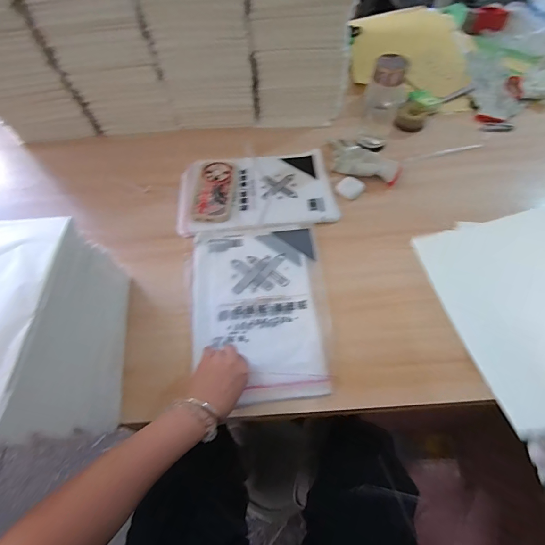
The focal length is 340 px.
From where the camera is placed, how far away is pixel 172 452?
378mm

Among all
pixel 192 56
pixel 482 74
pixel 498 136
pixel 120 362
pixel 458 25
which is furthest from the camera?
pixel 458 25

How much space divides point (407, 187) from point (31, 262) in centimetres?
67.6

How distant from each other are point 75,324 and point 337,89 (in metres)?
0.72

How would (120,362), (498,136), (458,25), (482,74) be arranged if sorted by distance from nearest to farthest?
1. (120,362)
2. (498,136)
3. (482,74)
4. (458,25)

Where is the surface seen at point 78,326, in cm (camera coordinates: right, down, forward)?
(-24.5, 6.7, 42.1)

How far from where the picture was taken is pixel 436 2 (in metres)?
1.11

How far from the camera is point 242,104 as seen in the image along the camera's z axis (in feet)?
2.61

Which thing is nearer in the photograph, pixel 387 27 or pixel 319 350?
pixel 319 350

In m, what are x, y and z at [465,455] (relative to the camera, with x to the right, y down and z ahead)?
(0.589, 0.559, 1.094)

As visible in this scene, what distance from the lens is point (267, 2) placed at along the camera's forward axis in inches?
23.58

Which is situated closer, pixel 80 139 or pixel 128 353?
pixel 128 353

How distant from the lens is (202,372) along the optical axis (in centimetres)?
45.3

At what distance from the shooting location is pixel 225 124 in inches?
33.40

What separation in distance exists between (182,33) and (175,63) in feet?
0.22

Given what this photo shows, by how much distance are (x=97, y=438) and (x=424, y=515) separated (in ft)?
3.45

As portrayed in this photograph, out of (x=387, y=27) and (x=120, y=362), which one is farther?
(x=387, y=27)

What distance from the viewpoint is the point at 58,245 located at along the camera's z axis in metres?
0.40

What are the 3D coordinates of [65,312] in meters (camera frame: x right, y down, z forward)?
(-0.248, 0.047, 0.400)

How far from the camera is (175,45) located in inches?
26.08

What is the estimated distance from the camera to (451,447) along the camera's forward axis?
1122mm

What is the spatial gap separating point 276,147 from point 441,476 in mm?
1081

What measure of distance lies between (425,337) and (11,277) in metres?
0.57
